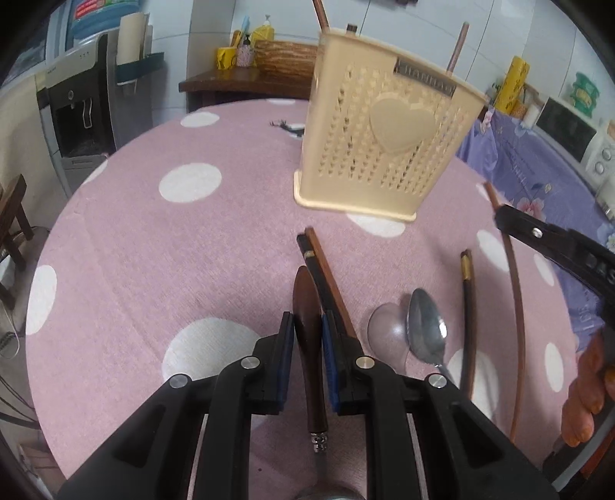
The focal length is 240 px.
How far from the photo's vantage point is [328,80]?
123mm

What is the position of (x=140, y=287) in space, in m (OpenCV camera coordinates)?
(-0.117, 0.021, 0.134)

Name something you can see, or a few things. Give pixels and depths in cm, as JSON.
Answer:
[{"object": "table", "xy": [154, 249], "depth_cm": 15.5}, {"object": "brown-handled spoon", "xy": [308, 338], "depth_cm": 11.1}]

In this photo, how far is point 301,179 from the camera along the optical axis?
0.201m

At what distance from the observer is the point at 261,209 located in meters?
0.203

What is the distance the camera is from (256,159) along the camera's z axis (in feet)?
0.837

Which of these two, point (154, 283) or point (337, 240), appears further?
point (337, 240)

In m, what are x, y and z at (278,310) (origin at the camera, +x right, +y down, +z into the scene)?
(-0.019, 0.034, 0.147)

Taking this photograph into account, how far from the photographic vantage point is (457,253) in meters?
0.221

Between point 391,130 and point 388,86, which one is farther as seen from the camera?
point 391,130

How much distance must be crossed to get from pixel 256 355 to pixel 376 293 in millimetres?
111

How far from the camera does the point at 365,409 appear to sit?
0.064 meters

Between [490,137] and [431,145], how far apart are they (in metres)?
0.846

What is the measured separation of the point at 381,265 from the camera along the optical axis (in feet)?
0.616

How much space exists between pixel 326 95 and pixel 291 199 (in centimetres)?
10.6

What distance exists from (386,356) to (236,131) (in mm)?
335

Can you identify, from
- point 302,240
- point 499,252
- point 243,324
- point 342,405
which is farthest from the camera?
point 499,252

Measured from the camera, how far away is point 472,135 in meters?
0.583
